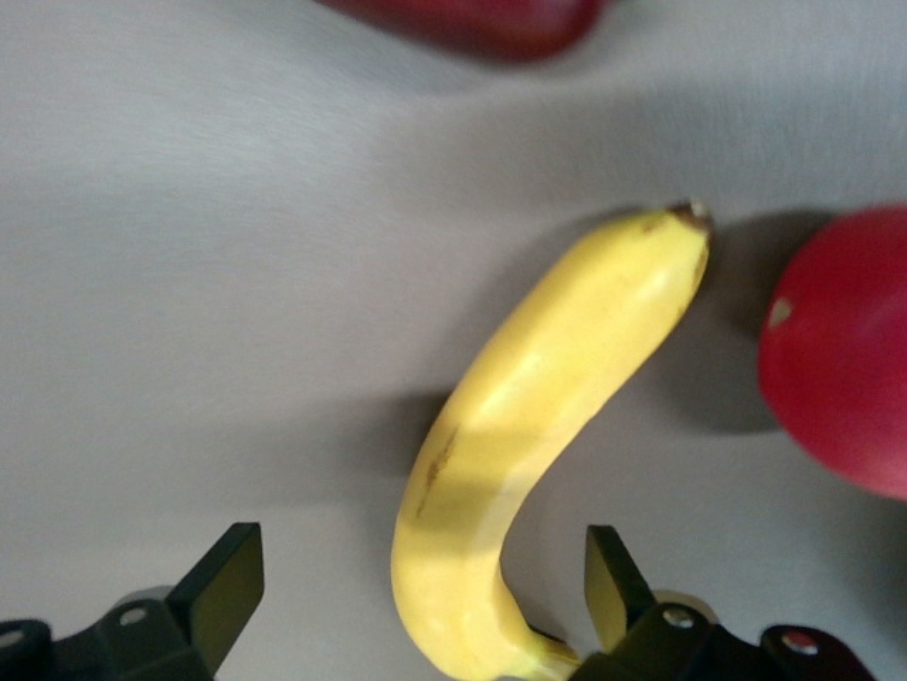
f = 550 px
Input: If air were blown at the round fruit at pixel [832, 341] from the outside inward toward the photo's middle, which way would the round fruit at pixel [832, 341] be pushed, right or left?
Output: left
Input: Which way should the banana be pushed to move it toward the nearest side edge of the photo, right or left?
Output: right
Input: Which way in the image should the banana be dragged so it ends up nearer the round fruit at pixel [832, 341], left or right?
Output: right
